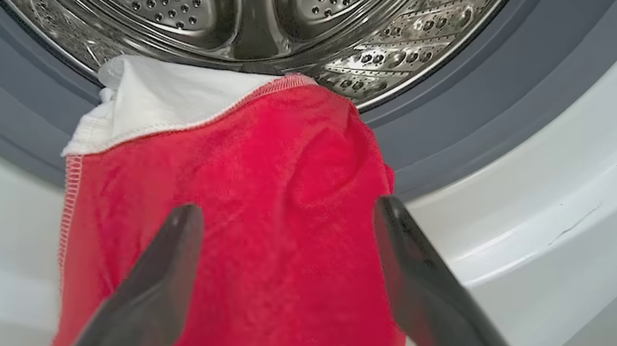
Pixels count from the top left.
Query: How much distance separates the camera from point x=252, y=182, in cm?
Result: 18.8
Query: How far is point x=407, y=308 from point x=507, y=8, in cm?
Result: 19.8
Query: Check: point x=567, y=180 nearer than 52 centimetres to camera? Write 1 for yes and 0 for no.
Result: 1
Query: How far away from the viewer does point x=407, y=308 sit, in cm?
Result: 8.3
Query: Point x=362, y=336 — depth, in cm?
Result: 20.3
